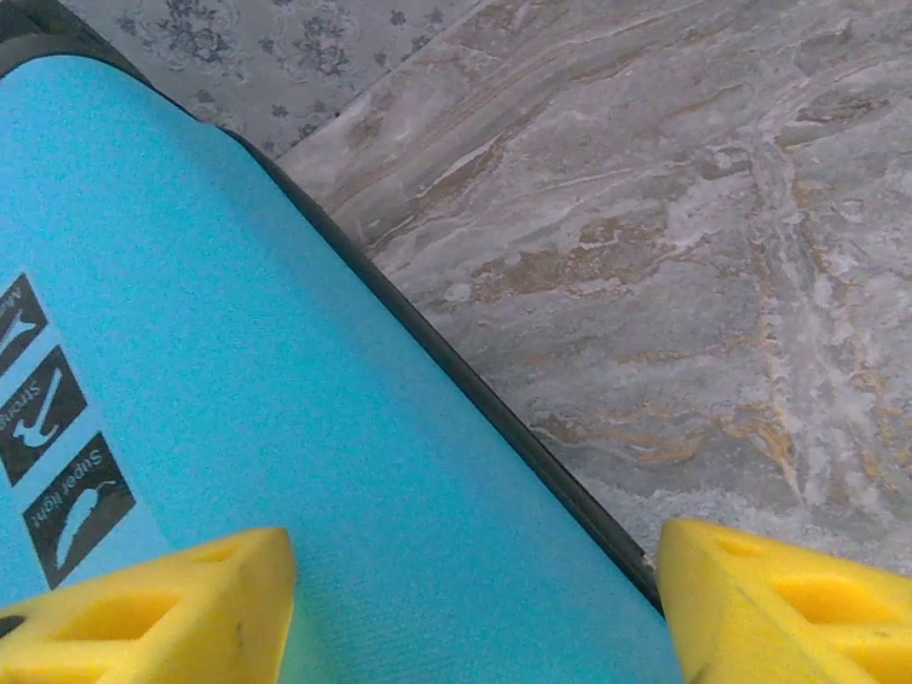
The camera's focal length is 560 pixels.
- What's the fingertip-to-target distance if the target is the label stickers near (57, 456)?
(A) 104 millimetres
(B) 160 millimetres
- A
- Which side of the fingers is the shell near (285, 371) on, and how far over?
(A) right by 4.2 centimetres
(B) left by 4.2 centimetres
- B
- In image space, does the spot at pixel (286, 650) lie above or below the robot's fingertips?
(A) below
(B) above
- A
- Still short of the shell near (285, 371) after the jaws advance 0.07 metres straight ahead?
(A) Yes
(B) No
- B
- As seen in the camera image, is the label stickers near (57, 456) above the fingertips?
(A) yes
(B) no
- A
